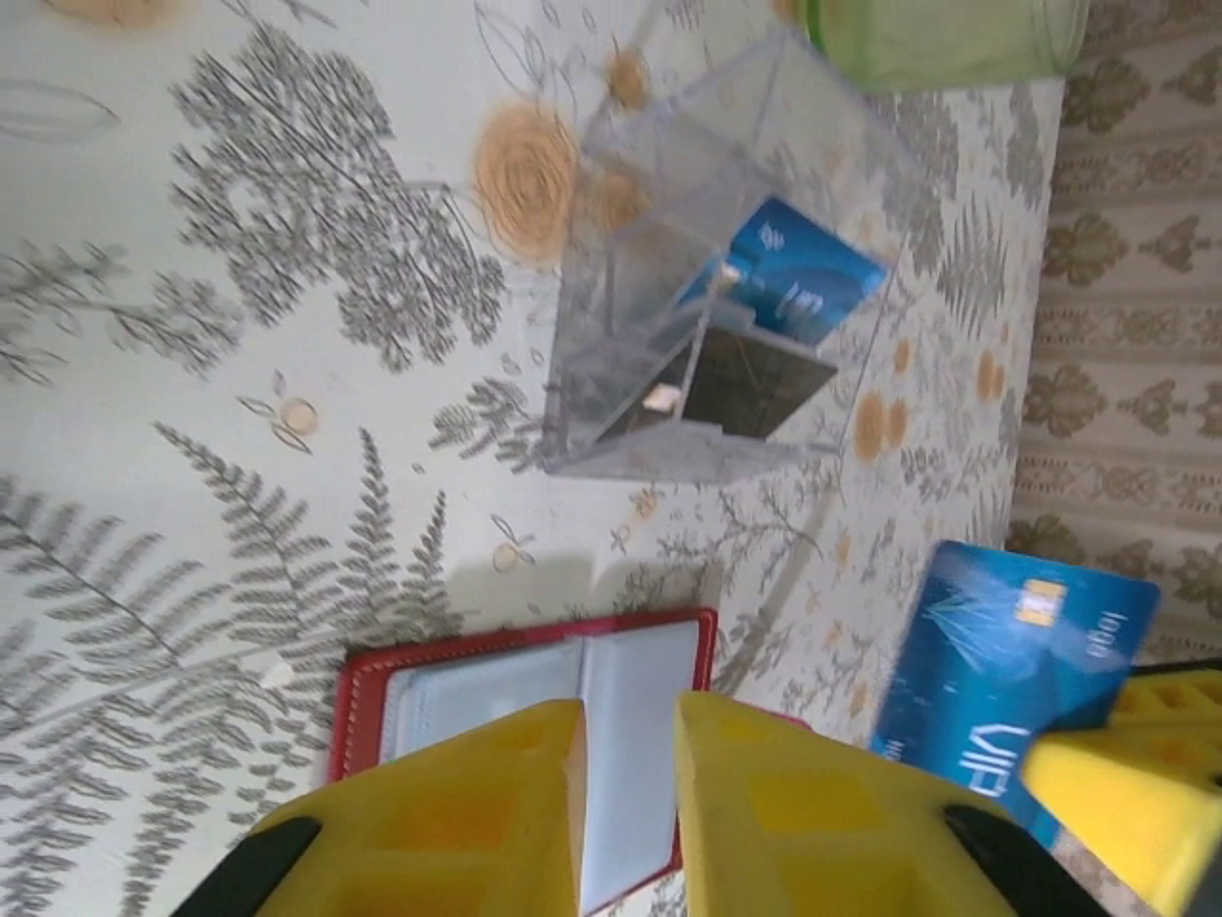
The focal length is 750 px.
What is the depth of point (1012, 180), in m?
0.561
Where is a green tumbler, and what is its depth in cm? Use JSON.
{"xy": [884, 42], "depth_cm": 28.2}
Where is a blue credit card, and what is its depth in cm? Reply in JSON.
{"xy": [1020, 644], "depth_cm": 17.4}
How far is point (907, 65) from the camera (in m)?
0.285
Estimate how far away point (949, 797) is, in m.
0.065
